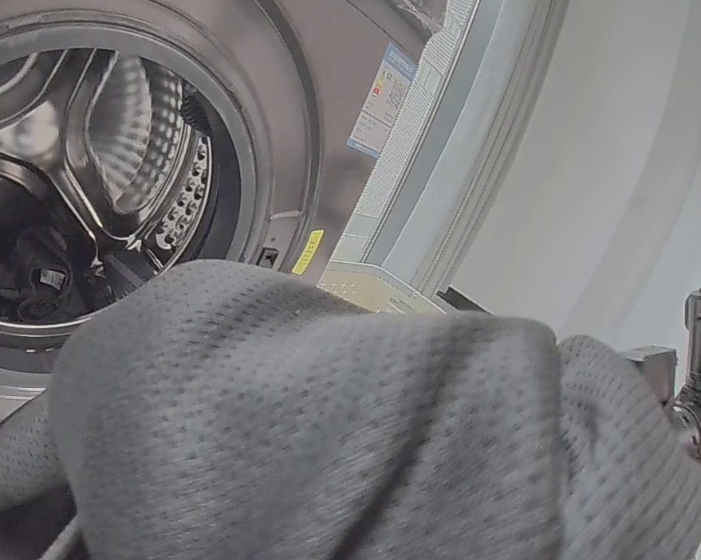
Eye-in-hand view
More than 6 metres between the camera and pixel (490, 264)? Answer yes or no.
no
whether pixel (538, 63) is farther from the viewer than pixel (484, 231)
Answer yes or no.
no
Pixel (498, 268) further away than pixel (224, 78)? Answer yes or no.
yes
